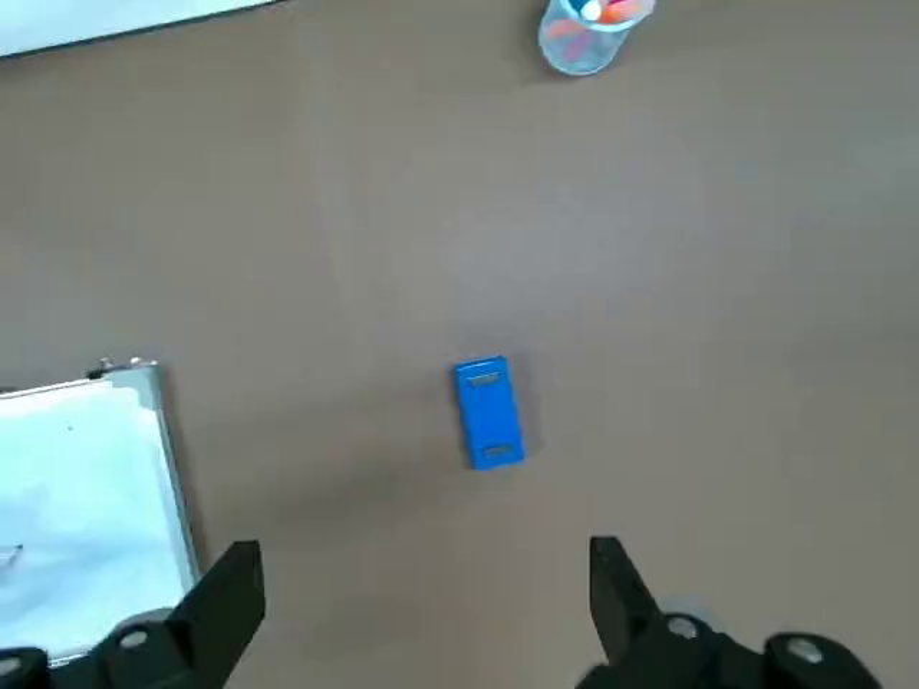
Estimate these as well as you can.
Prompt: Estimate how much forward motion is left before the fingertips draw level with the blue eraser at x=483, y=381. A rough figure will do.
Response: Approx. 392 mm.

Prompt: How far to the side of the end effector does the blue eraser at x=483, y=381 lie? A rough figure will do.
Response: Roughly 28 mm to the right.

